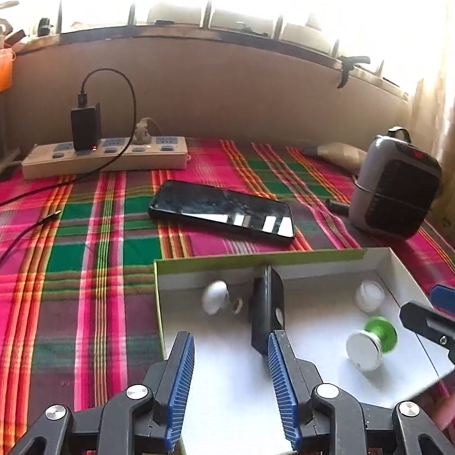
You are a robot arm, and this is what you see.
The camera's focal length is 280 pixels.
Tell me if the white knob would slide into a 1 centimetre opening without touching the sides.
Answer:
nope
Measure the straight-line distance from the black phone at column 221, row 217 to the green-and-white spool at column 372, row 345.
Answer:
around 19.4 centimetres
In this image, which is closer: the white cap or the grey heater?
Answer:
the white cap
Depth-wise, which is further back, the power strip or the black phone?
Answer:
the power strip
